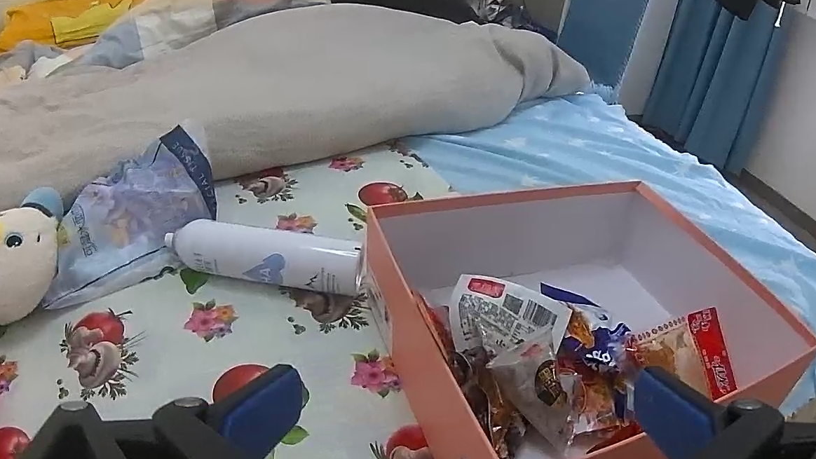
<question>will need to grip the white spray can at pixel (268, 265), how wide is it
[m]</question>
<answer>0.058</answer>
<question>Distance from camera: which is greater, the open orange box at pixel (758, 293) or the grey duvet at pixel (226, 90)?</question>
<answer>grey duvet</answer>
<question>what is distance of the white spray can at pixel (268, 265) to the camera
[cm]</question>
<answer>51.5</answer>
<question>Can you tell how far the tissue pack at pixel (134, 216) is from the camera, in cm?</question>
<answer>51.2</answer>
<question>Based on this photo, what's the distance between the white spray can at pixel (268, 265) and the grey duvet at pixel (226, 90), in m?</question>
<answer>0.394</answer>
